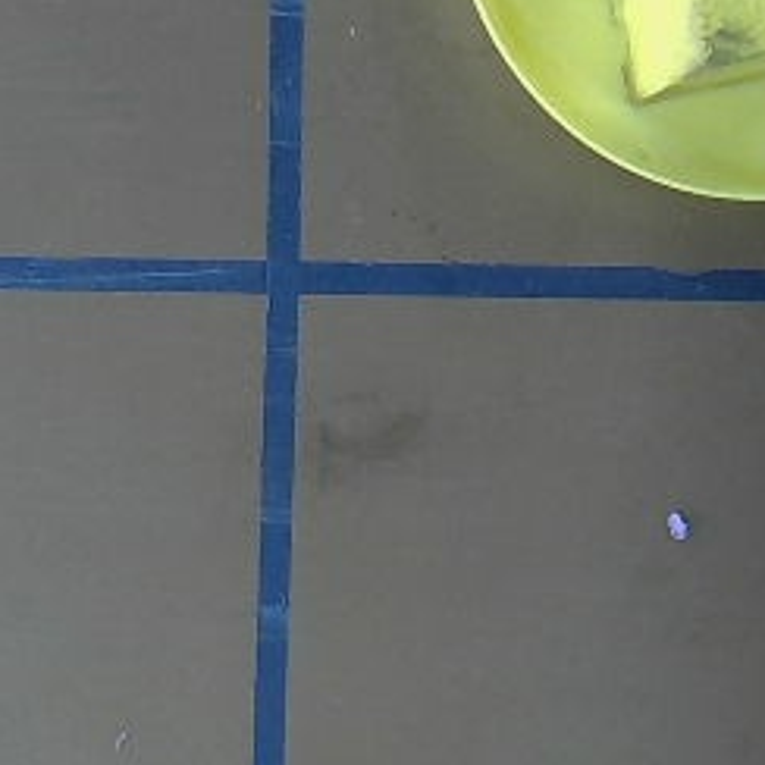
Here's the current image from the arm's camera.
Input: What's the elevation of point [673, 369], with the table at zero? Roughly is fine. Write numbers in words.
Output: Zero millimetres.
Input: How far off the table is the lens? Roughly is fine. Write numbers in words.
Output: Four hundred fifty-four millimetres.
